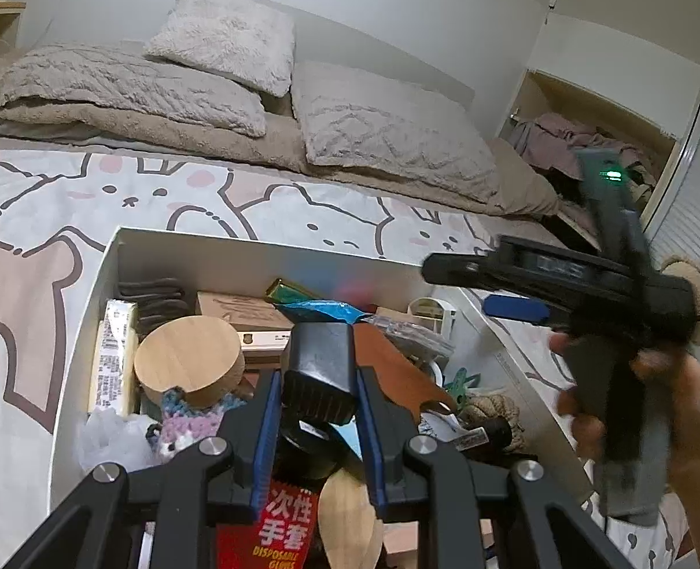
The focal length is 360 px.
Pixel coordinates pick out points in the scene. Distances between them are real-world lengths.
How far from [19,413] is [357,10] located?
131.3cm

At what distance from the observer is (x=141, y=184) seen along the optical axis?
18.89 inches

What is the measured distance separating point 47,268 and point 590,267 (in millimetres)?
462

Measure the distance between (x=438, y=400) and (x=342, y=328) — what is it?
123 mm

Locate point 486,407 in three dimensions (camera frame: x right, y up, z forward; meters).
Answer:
(0.105, -0.092, 0.244)

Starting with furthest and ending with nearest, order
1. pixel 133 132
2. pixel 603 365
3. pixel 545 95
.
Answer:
1. pixel 545 95
2. pixel 133 132
3. pixel 603 365

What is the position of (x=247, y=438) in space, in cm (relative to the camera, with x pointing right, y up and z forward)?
(-2.5, -3.9, 8.1)

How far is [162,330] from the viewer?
201 millimetres

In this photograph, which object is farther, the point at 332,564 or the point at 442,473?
the point at 332,564

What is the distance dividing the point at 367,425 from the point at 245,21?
977 mm

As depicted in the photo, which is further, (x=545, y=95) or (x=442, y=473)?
(x=545, y=95)

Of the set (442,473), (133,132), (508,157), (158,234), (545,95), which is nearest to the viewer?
(442,473)

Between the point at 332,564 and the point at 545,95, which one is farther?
the point at 545,95

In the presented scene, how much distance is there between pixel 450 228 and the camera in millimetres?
831

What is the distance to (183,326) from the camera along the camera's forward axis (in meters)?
0.204

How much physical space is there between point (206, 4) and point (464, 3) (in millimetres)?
963

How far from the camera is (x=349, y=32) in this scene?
0.985 metres

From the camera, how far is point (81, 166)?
1.486 ft

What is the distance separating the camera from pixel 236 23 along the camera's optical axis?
69.0cm

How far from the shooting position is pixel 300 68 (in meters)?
0.905

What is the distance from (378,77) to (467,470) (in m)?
1.151

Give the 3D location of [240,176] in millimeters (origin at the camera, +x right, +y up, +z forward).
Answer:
(-197, 200, 608)

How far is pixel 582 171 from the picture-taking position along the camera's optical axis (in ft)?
0.531
